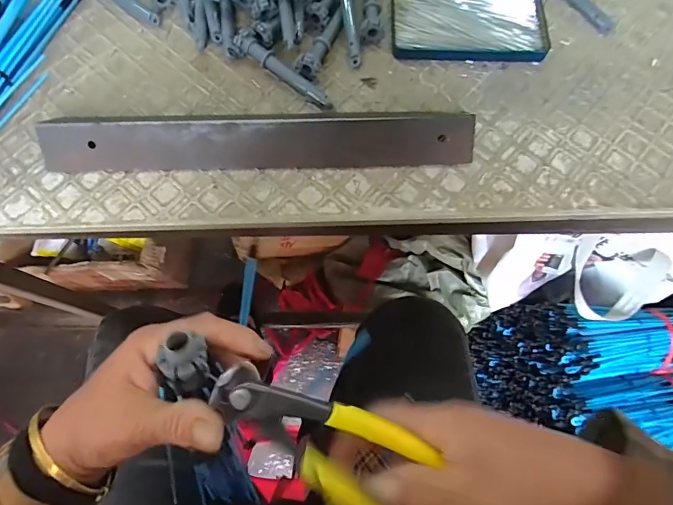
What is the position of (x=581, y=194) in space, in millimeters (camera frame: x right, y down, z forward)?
(180, -43, 311)

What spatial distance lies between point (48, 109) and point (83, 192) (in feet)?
0.274

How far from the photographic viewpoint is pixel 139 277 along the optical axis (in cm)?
87.2

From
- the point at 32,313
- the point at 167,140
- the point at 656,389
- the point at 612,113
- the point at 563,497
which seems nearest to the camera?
the point at 563,497

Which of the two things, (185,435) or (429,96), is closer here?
(185,435)

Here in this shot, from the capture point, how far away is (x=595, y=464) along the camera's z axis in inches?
8.22

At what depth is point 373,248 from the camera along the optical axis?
38.55 inches

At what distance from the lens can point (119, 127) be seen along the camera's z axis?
11.38 inches

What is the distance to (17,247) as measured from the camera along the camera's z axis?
0.850 meters

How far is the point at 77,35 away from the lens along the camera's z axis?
0.346m

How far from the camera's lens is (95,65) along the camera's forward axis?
1.094ft

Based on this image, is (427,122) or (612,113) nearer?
(427,122)

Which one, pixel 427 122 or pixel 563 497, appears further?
pixel 427 122

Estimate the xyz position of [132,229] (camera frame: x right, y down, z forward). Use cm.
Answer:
(-14.9, -1.7, 29.7)

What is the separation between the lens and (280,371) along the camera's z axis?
0.993 m

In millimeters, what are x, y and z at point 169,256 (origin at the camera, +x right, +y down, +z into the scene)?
(-379, 7, 924)

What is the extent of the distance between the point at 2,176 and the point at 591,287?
83.6 centimetres

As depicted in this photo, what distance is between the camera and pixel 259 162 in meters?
0.309

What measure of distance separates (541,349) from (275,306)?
0.595 metres

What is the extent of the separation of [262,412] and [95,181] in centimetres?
21.6

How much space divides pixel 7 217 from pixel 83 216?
0.182ft

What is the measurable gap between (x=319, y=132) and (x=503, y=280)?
572 millimetres

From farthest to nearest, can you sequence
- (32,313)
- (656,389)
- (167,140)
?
(32,313) > (656,389) > (167,140)
